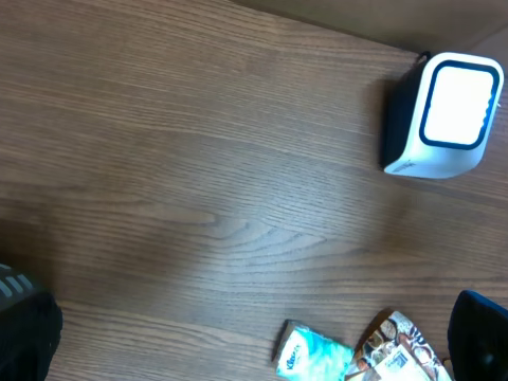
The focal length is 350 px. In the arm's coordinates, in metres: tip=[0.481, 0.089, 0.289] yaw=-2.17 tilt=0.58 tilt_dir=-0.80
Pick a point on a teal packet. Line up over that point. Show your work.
Teal packet: pixel (312, 359)
Going straight down, the gripper lands at: (200, 249)
Gap right in the picture ≈ 0.119 m
Gap up in the picture ≈ -0.112 m
Picture right, in the arm's axes = (cos(yaw), sin(yaw)) = (cos(-2.17), sin(-2.17)) = (-0.564, -0.826)
Picture up, in the arm's axes = (-sin(yaw), cos(yaw)) = (0.826, -0.564)
Move = gap right × picture right + gap up × picture up = 0.119 × (-0.564, -0.826) + (-0.112) × (0.826, -0.564) = (-0.160, -0.035) m
Goal = tip + move = (0.481, 0.089) + (-0.160, -0.035) = (0.321, 0.054) m
Distance to move = √((-0.160)² + (-0.035)²) = 0.164 m
Lined up before the move (within 0.02 m)? 0.164 ≥ 0.02, so no
